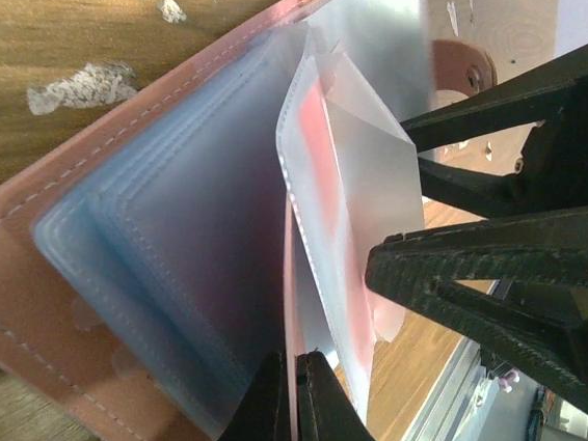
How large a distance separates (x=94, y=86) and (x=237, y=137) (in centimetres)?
3.1

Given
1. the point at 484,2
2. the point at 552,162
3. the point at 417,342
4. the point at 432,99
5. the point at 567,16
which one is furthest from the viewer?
the point at 567,16

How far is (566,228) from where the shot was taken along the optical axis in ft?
0.273

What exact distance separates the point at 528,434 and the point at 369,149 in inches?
30.08

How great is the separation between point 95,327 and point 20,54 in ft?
0.156

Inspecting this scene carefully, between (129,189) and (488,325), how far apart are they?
0.297 ft

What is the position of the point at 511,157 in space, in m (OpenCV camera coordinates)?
(0.197, -0.057, 0.368)

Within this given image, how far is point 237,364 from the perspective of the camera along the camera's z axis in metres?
0.098

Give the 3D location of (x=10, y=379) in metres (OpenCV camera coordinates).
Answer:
(-0.046, 0.026, 0.065)

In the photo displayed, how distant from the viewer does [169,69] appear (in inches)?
3.30

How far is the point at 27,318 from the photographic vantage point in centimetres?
6.6

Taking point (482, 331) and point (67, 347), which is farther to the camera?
point (482, 331)

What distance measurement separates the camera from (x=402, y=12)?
15.0 centimetres

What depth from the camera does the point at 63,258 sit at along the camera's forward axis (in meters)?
0.065

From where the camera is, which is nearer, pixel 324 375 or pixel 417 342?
pixel 324 375

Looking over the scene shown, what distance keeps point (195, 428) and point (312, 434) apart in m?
0.045

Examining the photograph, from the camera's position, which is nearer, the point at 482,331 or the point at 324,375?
the point at 324,375

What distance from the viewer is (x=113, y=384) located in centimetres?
7.9

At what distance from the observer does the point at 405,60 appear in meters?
0.154

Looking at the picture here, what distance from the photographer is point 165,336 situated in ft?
0.269

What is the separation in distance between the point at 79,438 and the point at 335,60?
0.100m

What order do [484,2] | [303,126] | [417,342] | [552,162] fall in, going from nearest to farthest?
1. [303,126]
2. [552,162]
3. [417,342]
4. [484,2]

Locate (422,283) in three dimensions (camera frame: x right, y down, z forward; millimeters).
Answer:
(31, 16, 99)
